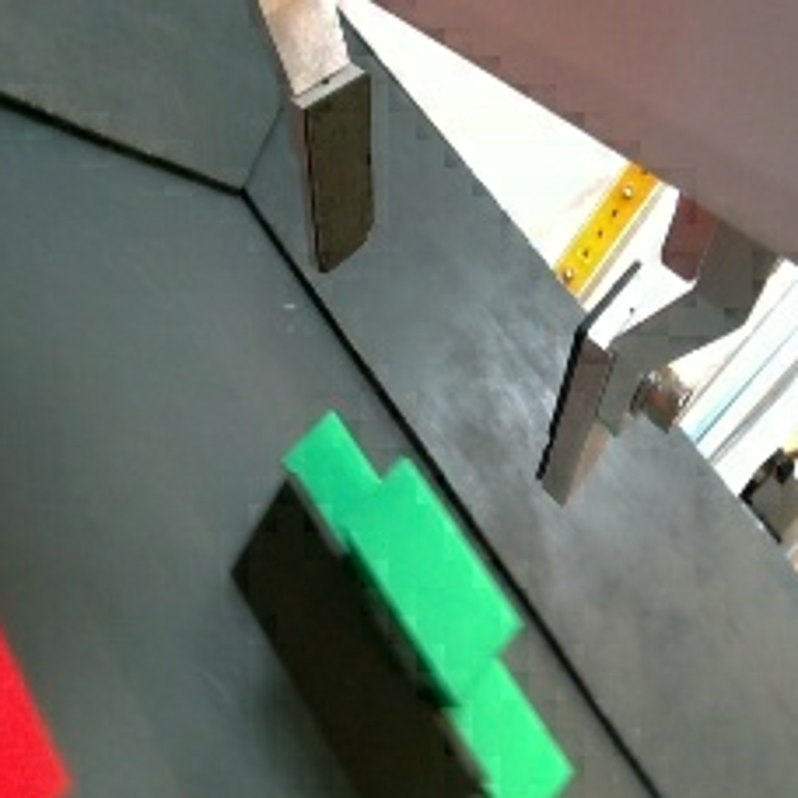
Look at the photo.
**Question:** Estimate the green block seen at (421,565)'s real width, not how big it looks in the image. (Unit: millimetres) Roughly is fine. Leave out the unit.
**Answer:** 32

